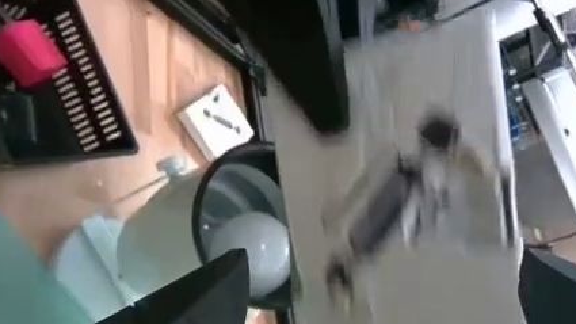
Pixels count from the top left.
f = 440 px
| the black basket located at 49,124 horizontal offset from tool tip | 26 cm left. |
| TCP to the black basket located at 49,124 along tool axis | 27 cm. |
